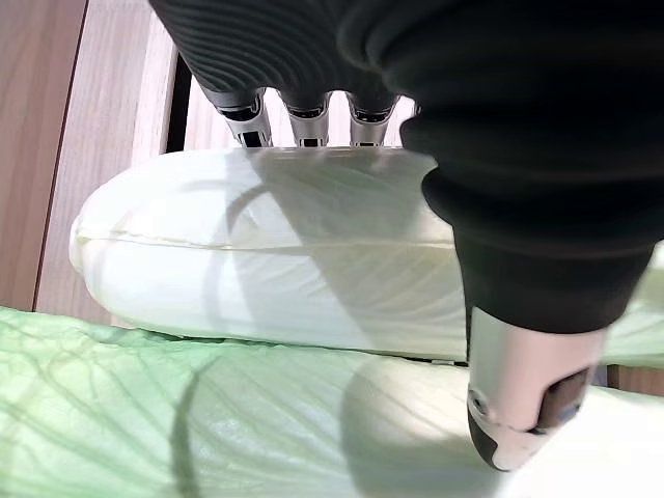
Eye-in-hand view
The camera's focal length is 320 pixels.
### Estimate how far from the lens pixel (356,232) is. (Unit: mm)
approx. 107 millimetres

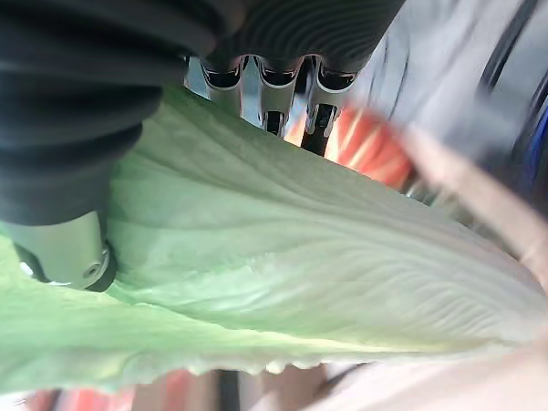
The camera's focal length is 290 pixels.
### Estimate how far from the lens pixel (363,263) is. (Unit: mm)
approx. 118 millimetres

